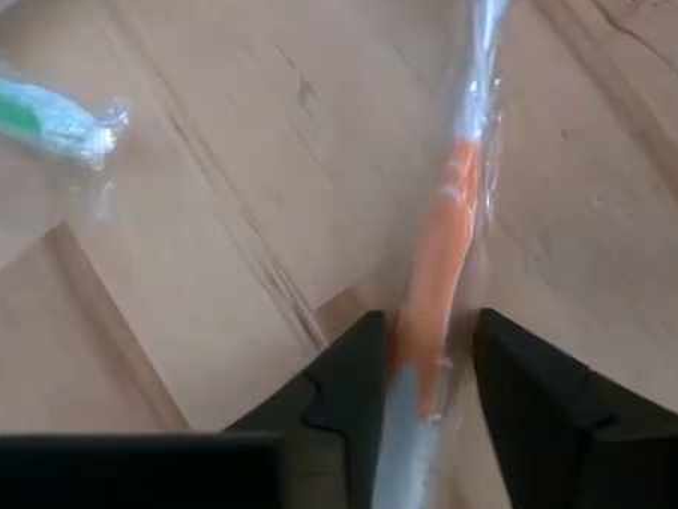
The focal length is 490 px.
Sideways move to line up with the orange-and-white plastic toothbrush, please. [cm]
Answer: 0.5 cm left
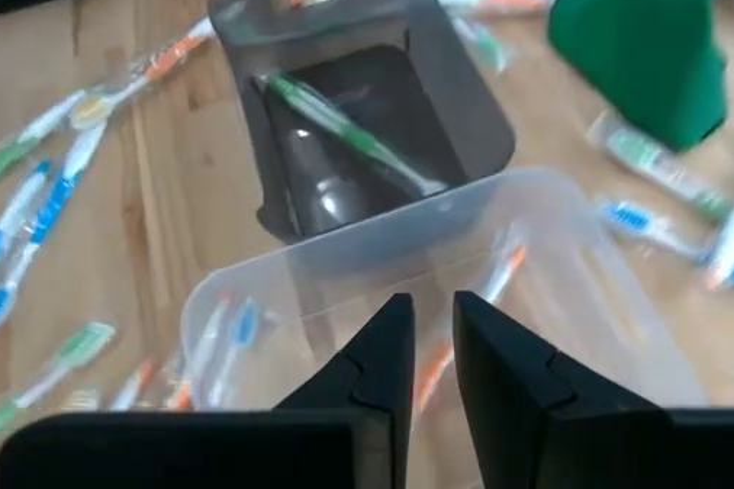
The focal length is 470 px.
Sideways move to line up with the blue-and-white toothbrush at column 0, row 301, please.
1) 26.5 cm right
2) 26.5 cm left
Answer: 2)
